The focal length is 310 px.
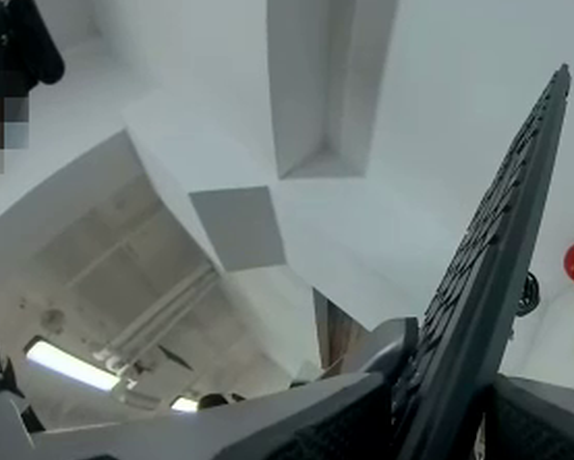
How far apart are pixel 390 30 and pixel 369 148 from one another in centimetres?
24.3

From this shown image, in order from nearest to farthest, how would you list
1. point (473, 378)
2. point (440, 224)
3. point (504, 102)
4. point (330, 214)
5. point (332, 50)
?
point (473, 378)
point (504, 102)
point (332, 50)
point (440, 224)
point (330, 214)

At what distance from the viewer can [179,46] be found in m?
0.69

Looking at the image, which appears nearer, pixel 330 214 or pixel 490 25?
pixel 490 25

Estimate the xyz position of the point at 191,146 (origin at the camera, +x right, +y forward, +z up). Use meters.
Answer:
(-0.253, 0.854, 0.211)

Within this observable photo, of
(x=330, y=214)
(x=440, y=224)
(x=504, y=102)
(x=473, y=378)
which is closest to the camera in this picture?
(x=473, y=378)

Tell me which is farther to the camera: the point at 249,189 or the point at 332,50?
the point at 249,189

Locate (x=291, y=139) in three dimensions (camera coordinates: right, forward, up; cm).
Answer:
(0.3, 71.5, 20.0)

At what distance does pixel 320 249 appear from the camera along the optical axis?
2.460 ft

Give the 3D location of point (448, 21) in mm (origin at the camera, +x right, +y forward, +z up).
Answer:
(184, 320, 275)

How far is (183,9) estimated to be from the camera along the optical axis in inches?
23.13

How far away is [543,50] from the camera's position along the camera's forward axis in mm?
261

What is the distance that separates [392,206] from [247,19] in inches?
18.81

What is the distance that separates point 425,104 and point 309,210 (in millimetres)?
408

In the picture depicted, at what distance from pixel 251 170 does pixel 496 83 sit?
0.63 m

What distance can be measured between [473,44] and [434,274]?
0.51 m

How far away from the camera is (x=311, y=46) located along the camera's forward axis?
0.49 meters

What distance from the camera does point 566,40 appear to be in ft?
0.76

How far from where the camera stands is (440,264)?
0.68 metres

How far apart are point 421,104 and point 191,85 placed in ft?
1.87

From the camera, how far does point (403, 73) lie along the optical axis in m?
0.42

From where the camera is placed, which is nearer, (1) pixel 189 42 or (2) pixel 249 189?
(1) pixel 189 42

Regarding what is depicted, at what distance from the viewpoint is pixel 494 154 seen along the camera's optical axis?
42.5 cm
